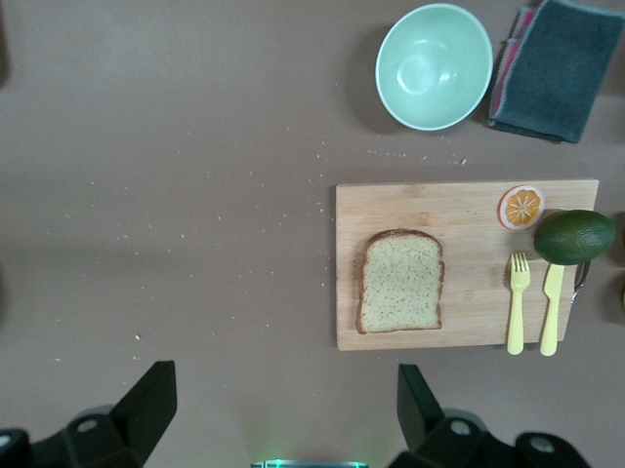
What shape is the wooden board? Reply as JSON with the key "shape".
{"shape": "rectangular"}
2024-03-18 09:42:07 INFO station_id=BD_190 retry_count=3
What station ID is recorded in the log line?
The station ID in the log line is BD_190.
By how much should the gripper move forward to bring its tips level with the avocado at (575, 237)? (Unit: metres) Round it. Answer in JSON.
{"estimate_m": 0.27}
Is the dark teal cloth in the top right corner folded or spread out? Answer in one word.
Folded
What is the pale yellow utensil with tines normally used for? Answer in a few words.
Picking up food to eat
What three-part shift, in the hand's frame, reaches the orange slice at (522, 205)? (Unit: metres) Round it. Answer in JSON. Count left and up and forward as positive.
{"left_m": -0.27, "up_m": 0.06, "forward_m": 0.31}
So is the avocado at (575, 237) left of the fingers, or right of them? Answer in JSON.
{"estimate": "right"}
